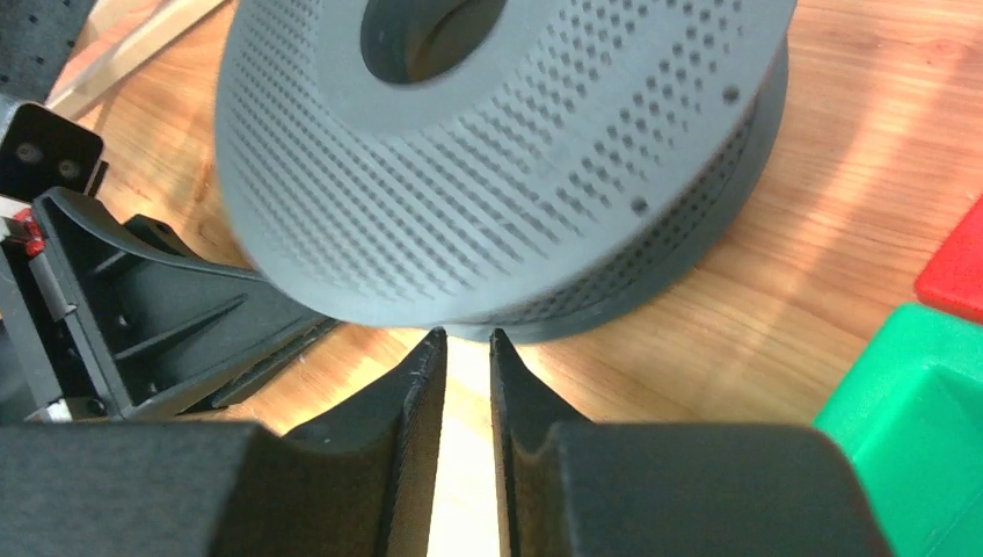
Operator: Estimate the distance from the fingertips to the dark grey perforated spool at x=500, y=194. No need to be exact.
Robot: 5 cm.
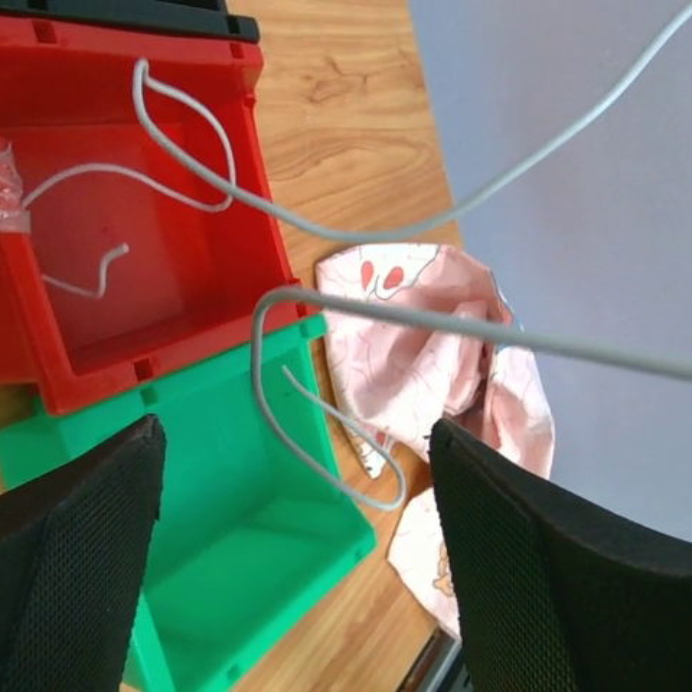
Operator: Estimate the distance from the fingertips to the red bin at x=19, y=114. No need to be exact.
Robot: 19 cm.
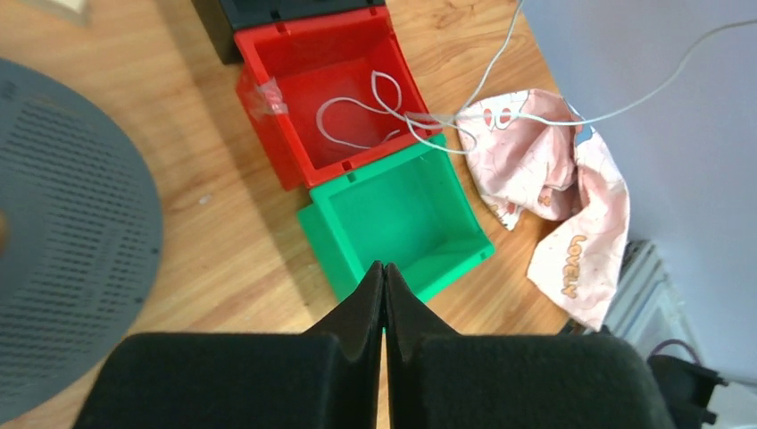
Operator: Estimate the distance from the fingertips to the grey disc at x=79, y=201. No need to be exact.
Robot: 19 cm.
